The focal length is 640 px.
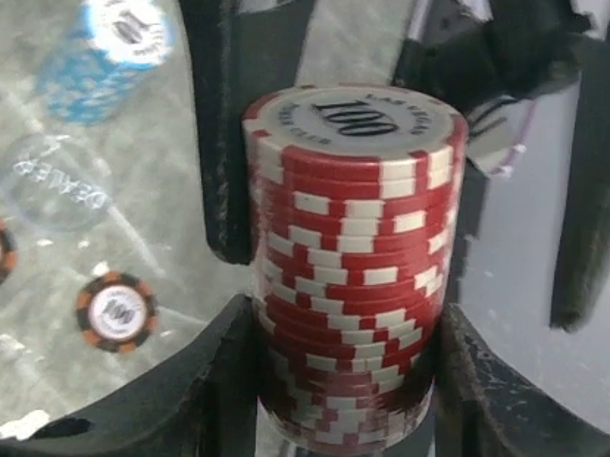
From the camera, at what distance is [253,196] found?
0.114 metres

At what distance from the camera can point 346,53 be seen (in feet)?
1.587

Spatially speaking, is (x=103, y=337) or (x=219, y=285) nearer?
(x=103, y=337)

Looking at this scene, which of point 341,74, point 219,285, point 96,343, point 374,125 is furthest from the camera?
point 341,74

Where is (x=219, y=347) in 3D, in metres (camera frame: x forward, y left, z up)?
(0.110, 0.014, -0.020)

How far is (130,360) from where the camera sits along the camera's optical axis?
0.327m

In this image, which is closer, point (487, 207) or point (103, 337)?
point (103, 337)

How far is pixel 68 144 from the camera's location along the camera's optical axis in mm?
335

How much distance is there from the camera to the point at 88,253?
0.328 metres

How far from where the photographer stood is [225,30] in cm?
10.9

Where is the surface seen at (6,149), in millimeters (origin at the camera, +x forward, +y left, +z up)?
(317, 139, 37)

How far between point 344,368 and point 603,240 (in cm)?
5.2

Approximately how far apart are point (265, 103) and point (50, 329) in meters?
0.230

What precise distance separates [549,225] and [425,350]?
524mm

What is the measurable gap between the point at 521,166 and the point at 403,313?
519 millimetres

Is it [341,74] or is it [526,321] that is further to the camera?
[526,321]

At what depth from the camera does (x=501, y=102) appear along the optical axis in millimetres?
502

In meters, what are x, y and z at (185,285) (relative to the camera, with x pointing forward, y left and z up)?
(0.356, 0.064, -0.031)

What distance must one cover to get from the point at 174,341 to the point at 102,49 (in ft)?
0.492

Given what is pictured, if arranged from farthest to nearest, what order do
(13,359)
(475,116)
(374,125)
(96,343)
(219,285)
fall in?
(475,116) > (219,285) > (96,343) > (13,359) > (374,125)

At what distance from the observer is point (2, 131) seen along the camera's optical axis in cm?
31.8

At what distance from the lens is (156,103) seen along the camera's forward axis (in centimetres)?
37.2

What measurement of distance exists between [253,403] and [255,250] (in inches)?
1.13
